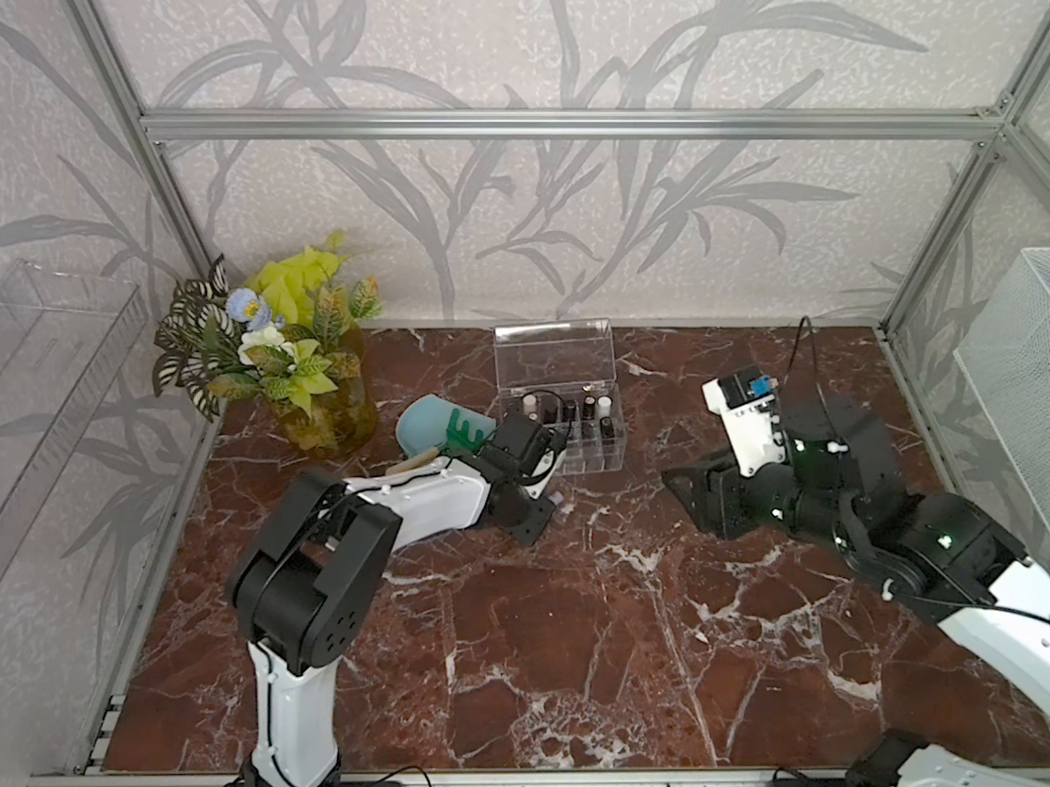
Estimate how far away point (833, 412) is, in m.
0.525
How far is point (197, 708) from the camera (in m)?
0.828
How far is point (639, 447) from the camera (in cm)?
107.1
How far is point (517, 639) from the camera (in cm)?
88.0
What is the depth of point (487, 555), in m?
0.957
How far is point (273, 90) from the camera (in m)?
0.945
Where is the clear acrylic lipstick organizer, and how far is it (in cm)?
(572, 361), 118.3 cm
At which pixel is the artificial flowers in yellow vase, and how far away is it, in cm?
(287, 336), 89.8 cm
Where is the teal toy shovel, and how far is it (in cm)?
(425, 422), 109.0 cm
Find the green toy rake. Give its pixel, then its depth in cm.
(459, 435), 106.9 cm
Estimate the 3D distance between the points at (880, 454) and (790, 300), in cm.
79.8
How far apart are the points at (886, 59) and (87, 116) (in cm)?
104.3
